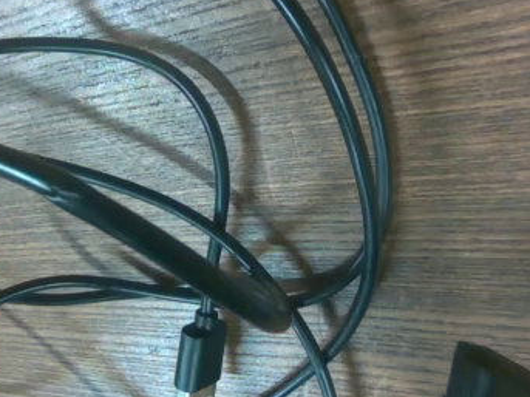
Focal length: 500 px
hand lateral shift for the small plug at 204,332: left by 0.4 centimeters
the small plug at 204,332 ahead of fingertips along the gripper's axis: 2.9 centimeters
